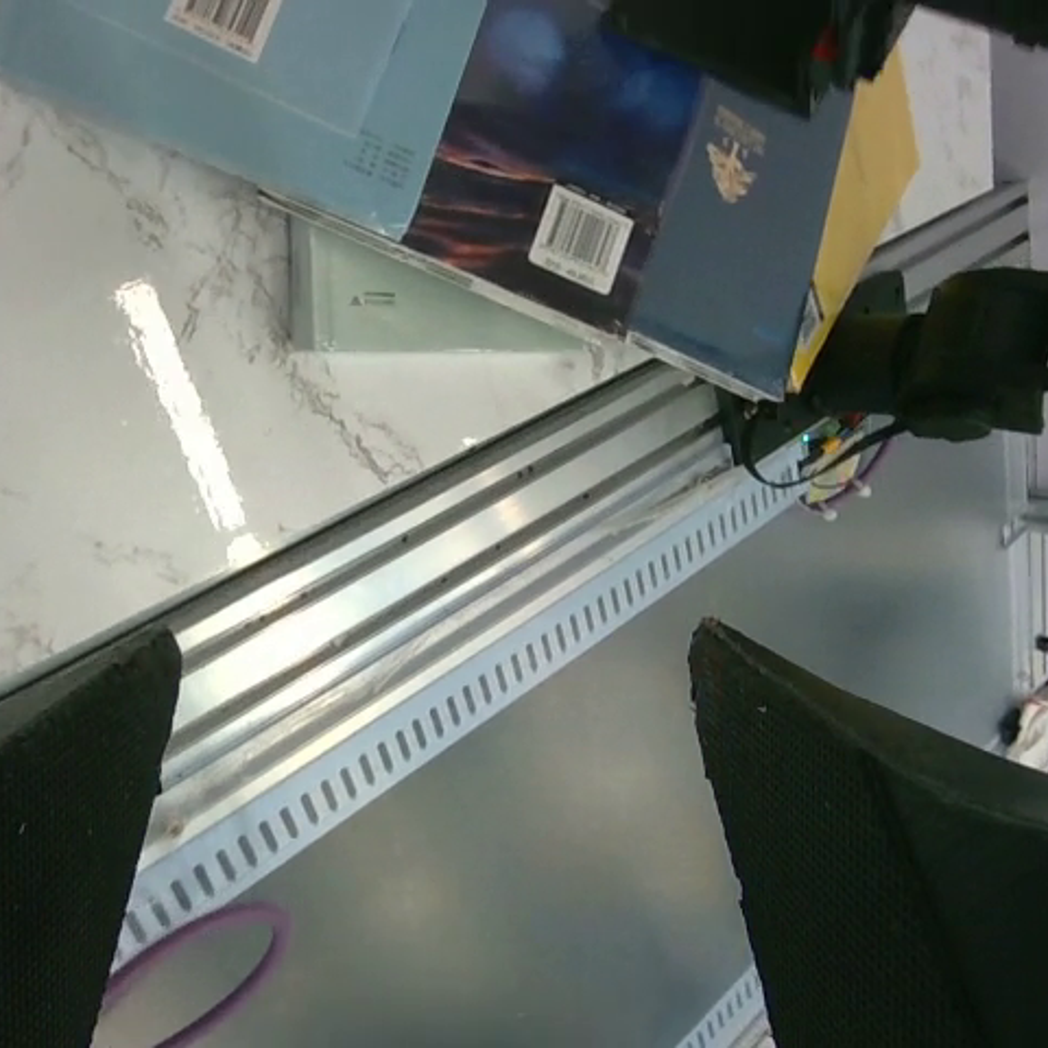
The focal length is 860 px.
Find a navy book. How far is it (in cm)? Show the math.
Location: (616, 195)
Edge pixels: (590, 329), (689, 67)
Apparent size = √((689 - 590)² + (329 - 67)²) = 280 px
Physical size ≈ 11.3 cm
Distance = focal length · physical size / apparent size = 860 · 11.3 / 280 = 34.7 cm
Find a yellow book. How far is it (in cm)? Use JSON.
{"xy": [878, 162], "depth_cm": 53.0}
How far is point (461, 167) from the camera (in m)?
0.315
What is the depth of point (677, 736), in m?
0.547
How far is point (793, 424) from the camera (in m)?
0.544
